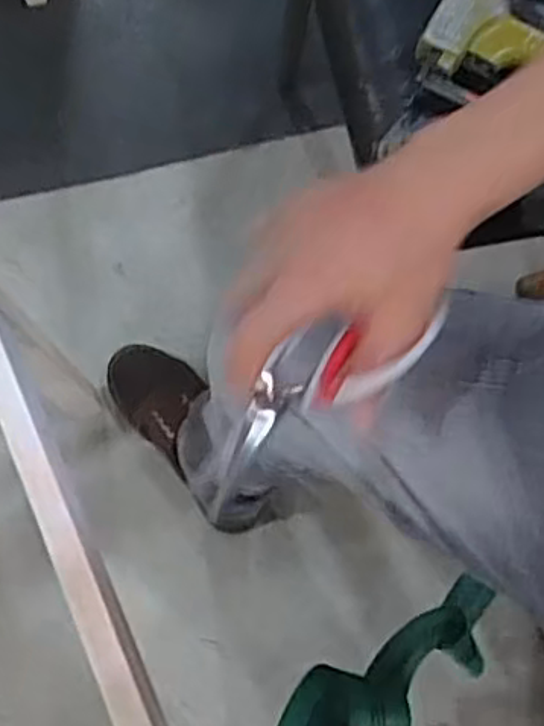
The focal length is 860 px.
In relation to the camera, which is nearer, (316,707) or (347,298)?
(347,298)

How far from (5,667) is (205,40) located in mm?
925

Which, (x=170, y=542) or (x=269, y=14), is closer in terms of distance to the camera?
(x=170, y=542)

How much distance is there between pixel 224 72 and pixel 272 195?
292mm

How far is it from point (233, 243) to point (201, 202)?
0.292 ft

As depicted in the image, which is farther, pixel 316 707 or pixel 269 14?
pixel 269 14

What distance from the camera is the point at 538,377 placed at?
50.0 cm

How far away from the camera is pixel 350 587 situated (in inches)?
40.40

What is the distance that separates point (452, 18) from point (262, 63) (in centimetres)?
71.6

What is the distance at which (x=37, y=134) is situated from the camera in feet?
4.16

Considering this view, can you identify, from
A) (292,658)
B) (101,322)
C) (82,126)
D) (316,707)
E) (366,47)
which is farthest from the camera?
(82,126)

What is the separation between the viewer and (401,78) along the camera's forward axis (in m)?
0.70

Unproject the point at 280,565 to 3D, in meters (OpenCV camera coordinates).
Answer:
(0.010, 0.239, 1.040)

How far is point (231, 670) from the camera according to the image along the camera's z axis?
1011 mm

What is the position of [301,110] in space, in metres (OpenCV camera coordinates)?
(0.042, -0.356, 1.182)

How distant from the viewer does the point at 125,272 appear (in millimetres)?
1155

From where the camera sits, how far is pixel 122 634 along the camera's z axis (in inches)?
24.83

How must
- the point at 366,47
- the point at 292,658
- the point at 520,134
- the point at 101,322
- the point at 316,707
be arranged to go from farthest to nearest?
the point at 101,322
the point at 292,658
the point at 366,47
the point at 316,707
the point at 520,134

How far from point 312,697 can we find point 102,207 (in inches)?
30.62

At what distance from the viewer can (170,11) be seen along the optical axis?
1280mm

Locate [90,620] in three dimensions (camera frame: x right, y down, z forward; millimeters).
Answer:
(-129, 181, 623)

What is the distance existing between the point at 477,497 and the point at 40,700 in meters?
0.68

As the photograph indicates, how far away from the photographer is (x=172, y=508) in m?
1.07
